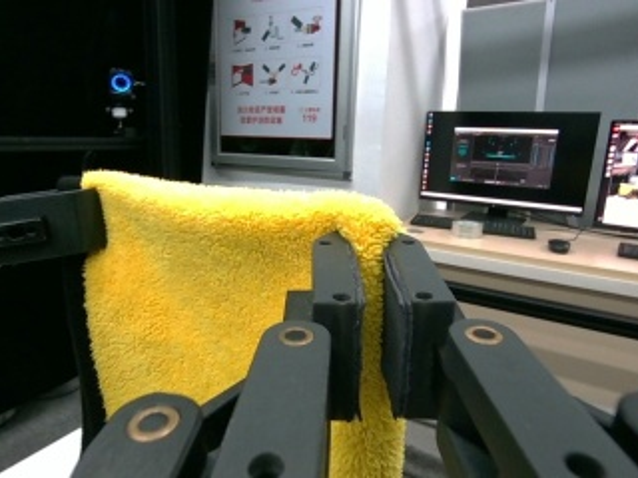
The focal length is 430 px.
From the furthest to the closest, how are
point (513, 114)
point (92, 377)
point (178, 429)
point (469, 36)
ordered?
point (469, 36) > point (513, 114) > point (92, 377) > point (178, 429)

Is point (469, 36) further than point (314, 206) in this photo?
Yes

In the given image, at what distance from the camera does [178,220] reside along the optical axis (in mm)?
145

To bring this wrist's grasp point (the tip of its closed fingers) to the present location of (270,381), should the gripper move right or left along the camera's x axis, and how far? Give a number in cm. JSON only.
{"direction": "left", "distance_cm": 1.7}

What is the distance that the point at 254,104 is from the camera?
1641 mm

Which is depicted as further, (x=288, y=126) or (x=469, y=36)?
(x=469, y=36)

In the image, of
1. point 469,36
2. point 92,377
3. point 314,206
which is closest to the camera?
point 314,206

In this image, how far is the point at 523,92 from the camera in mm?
1752

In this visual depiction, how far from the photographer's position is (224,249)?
134 mm

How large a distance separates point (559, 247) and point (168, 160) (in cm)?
131.7

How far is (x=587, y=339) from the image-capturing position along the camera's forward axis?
124.0 cm

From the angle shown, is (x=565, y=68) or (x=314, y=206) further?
(x=565, y=68)

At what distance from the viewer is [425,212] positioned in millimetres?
1865

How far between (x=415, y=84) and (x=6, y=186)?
1390 millimetres

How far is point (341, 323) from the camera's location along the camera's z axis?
73 mm

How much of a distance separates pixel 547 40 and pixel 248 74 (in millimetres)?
1156

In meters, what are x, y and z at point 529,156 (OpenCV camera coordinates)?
(0.770, -0.303, 1.571)

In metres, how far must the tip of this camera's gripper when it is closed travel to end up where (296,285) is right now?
0.021

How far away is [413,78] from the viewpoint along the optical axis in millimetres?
1598

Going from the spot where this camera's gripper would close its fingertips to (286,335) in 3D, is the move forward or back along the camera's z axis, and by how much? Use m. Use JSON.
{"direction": "back", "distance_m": 0.043}

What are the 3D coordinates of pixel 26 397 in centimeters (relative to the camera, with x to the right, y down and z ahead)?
(-108.6, 59.0, 161.3)

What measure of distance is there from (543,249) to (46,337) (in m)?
1.780

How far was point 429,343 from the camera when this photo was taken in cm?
7.6

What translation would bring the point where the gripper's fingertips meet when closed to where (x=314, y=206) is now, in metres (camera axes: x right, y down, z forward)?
(-0.011, -0.015, 0.003)

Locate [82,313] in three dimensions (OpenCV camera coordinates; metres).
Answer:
(-0.101, 0.032, 0.187)

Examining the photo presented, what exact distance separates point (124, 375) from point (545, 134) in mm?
1672

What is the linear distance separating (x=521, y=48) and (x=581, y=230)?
761mm
